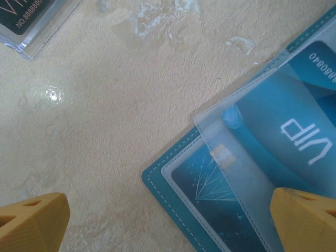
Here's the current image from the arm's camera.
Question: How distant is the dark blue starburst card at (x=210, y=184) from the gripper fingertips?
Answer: 2.5 centimetres

